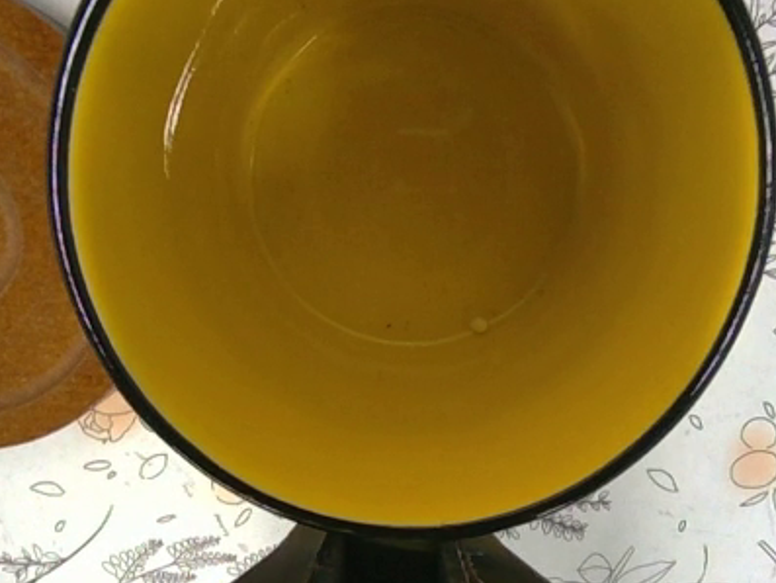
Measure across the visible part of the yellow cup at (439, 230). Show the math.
True size ≈ 8.7 cm
Edge pixels: (55, 230), (771, 230)
Size in pixels = 771 − 55 = 716 px
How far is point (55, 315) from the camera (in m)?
0.181
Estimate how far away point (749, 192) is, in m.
0.091
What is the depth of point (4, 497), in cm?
20.8
